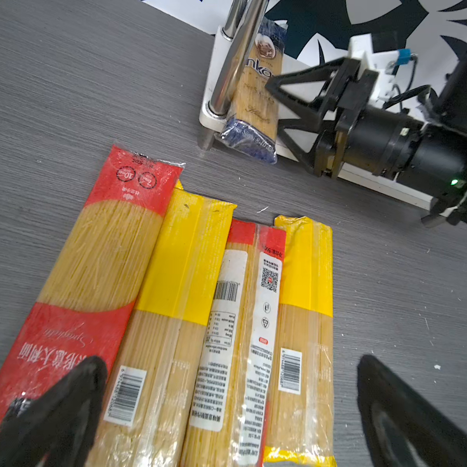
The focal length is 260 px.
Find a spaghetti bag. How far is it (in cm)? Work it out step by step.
Location: (76, 322)
Edges: (39, 295), (122, 337)
Size in the image = sqrt((122 - 39)^2 + (337 - 295)^2) = 93 px
True size: about 8.0 cm
Distance from the camera = focal length * true size / size in the image = 260 * 8.0 / 93 = 22.4 cm
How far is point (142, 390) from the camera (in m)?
0.226
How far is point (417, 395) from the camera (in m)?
0.068
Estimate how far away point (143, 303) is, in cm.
25.6
